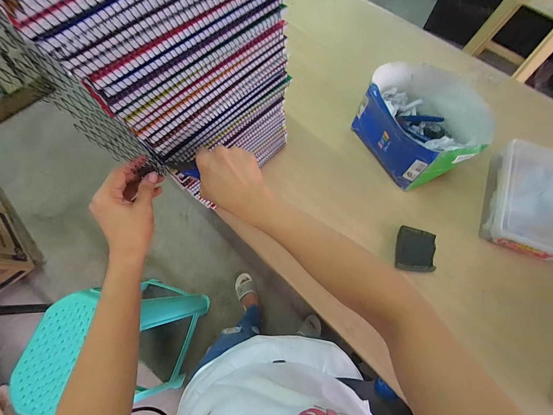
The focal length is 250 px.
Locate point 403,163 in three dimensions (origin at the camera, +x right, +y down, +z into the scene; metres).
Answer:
(0.272, -0.094, 0.529)

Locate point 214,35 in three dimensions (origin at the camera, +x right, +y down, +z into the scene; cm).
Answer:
(-7.1, -19.5, 27.9)

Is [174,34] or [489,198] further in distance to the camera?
[489,198]

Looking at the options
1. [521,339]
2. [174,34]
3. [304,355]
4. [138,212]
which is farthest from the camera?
[521,339]

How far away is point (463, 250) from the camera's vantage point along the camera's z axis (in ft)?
1.80

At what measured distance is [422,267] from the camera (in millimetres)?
497

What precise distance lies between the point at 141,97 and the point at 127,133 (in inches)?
1.88

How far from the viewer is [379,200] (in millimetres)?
588

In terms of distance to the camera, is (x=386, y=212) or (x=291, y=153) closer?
(x=386, y=212)

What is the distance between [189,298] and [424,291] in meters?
1.17

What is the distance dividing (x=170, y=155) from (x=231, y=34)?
0.566 ft

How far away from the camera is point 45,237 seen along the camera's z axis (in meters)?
1.56

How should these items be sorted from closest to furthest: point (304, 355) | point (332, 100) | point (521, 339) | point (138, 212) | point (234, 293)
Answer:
point (138, 212)
point (304, 355)
point (521, 339)
point (332, 100)
point (234, 293)

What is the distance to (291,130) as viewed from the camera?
66.4 centimetres

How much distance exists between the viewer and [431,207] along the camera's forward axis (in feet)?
1.91

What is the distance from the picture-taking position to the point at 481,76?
704mm

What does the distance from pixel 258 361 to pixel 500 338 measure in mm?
541

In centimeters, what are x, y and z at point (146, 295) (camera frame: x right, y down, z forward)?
(-73.5, 49.5, 138.5)

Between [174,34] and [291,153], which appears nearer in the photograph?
[174,34]

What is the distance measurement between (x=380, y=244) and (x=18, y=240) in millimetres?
2032

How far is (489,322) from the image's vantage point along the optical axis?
0.54 meters

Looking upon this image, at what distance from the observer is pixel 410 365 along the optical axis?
0.22m

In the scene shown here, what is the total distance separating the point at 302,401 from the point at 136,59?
389mm
